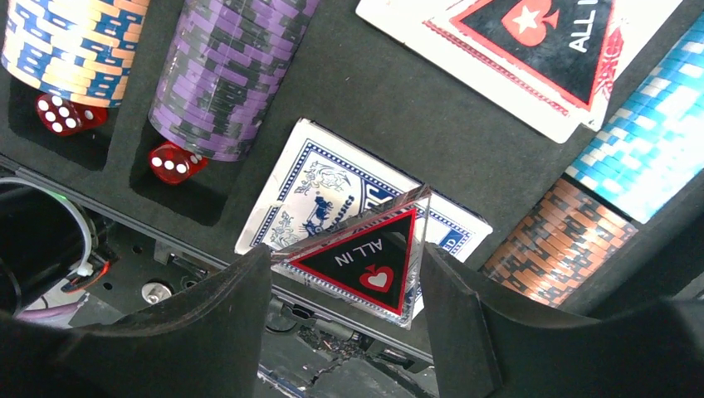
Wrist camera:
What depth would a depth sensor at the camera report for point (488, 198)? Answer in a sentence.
It's about 15 cm away.

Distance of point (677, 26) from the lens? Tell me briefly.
12 cm, roughly.

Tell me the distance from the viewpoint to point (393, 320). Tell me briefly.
Estimated at 17 cm.

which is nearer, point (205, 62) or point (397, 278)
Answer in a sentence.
Point (205, 62) is in front.

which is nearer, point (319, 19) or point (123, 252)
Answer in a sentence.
Point (319, 19) is closer.

